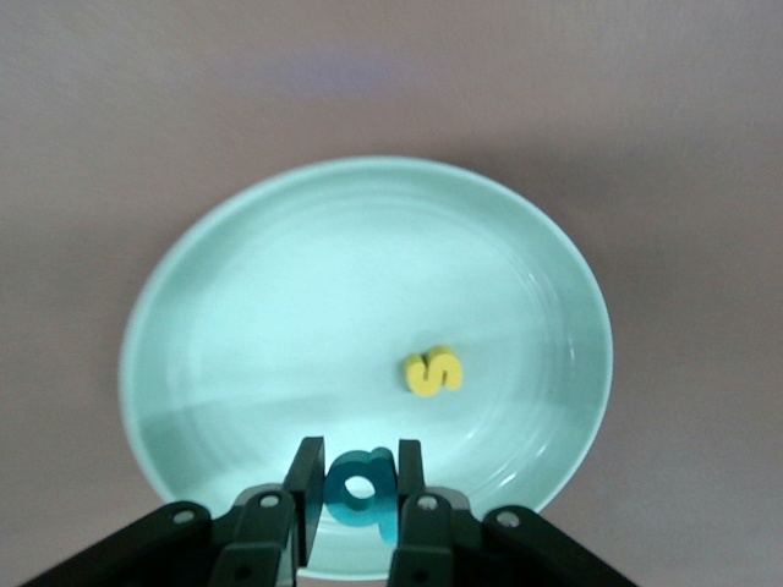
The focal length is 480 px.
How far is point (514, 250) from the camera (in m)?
0.192
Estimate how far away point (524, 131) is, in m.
0.186
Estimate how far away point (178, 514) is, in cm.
10.9
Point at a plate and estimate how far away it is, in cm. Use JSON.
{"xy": [275, 327], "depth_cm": 20.0}
